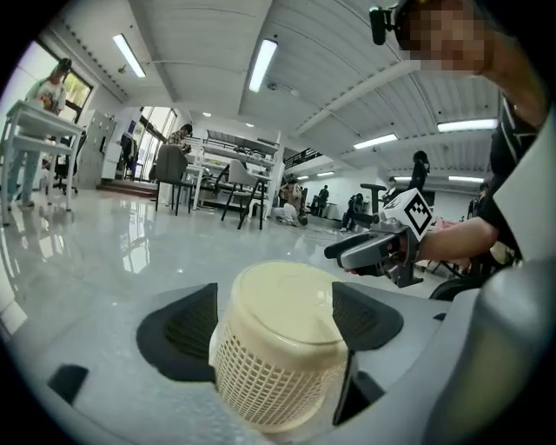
Does the spot at pixel column 218, row 221 or the spot at pixel column 287, row 130 sit farther from the camera? The spot at pixel column 287, row 130.
What's the camera's distance to the spot at pixel column 250, row 107, in cm? Roughly is fine. Spell it out. Two hundred eighty-eight centimetres.
The spot at pixel column 365, row 197 and the spot at pixel column 182, row 202: which one is nearer to the camera? The spot at pixel column 182, row 202.
How far off is the spot at pixel column 320, row 129 from whoever took this picture, in cm? Roughly is fine. Spell it out. Three hundred thirty-three centimetres.
Say whether the spot at pixel column 191, row 219 is located less than 260 centimetres from the camera that shot this. Yes or no? Yes.
